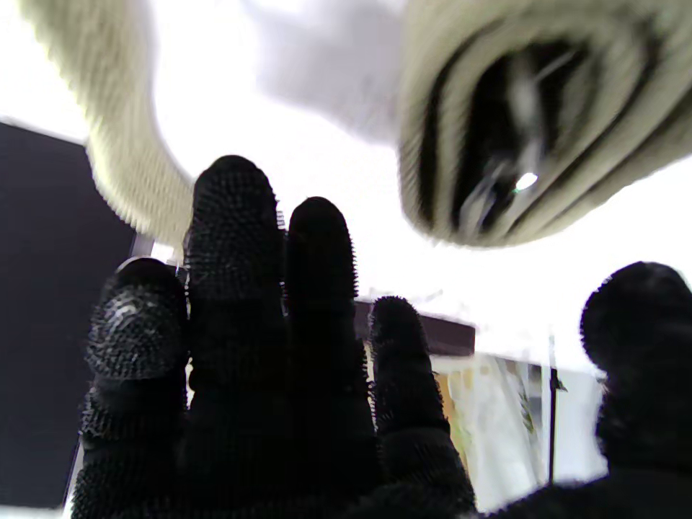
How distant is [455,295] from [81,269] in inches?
11.18

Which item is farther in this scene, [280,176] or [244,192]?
[280,176]

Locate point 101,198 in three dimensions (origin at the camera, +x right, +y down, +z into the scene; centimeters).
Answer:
(-10.4, -2.6, 16.0)

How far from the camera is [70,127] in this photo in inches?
6.03

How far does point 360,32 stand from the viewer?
0.326ft

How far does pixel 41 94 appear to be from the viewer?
13.4cm

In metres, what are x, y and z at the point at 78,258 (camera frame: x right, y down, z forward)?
(-0.108, 0.000, 0.152)

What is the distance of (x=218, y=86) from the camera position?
0.404 feet

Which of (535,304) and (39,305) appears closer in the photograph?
(39,305)

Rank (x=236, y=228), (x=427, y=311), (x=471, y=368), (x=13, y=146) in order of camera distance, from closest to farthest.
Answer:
(x=236, y=228), (x=13, y=146), (x=427, y=311), (x=471, y=368)

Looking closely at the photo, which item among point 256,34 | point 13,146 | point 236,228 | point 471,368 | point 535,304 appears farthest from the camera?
point 471,368

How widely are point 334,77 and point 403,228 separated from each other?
0.375ft

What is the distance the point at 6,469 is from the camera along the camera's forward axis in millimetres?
128

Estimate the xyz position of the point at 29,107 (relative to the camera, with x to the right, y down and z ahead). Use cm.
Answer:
(-12.0, -5.8, 14.2)

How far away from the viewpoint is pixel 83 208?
157 millimetres

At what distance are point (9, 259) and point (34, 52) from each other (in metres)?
0.076

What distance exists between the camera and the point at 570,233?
0.200m

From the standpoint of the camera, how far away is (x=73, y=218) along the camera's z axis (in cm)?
15.4

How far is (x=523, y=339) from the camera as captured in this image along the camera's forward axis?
0.532 m

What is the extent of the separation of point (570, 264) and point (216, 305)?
23.5cm

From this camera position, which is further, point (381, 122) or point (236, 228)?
point (381, 122)

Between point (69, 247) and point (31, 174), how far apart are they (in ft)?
0.109

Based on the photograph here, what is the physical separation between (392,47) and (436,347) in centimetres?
38.3
